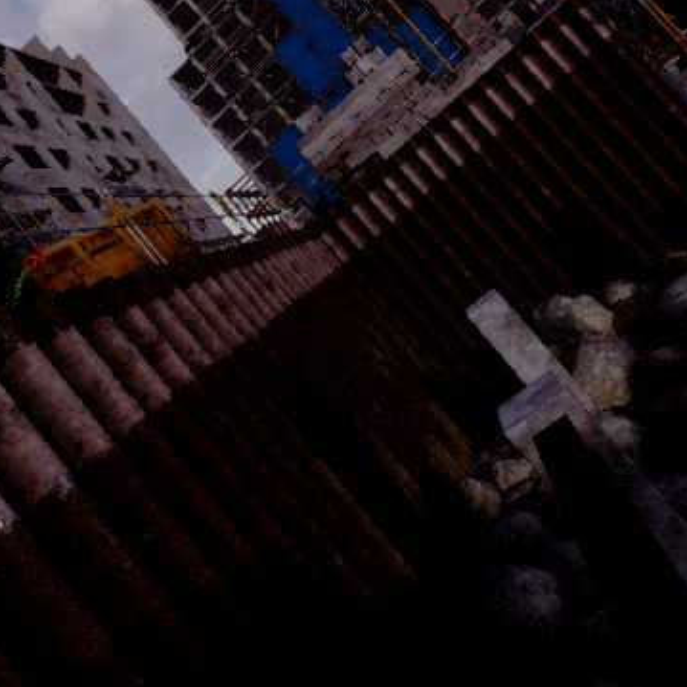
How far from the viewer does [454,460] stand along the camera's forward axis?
1121 cm

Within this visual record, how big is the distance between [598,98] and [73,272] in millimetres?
11380

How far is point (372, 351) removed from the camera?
467 inches

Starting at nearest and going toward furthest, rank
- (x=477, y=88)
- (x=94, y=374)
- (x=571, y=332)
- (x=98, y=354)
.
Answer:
1. (x=94, y=374)
2. (x=98, y=354)
3. (x=571, y=332)
4. (x=477, y=88)

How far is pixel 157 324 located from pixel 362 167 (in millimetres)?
12108

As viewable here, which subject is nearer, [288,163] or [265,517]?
[265,517]

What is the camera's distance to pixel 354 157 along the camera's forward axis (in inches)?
677

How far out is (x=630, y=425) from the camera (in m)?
9.56

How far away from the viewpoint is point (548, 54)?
42.9 feet

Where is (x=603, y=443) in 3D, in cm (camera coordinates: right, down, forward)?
(202, 73, 513)

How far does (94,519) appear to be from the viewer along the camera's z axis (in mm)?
3626

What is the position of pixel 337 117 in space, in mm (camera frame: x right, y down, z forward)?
(-170, -6567, 17011)

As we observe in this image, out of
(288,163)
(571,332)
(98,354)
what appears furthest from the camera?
(288,163)

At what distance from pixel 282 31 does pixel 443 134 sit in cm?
6951

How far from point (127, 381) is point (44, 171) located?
4151cm

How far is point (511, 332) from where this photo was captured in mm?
9998

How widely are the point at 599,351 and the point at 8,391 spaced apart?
9.52 meters

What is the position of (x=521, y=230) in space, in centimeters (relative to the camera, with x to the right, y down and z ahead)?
(402, -264, 1406)

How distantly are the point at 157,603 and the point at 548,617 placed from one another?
5.22 meters

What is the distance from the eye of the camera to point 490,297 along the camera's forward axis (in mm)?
9966

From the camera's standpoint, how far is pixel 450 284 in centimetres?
1457

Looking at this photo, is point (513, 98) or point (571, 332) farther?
point (513, 98)

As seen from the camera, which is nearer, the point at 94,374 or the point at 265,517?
the point at 94,374
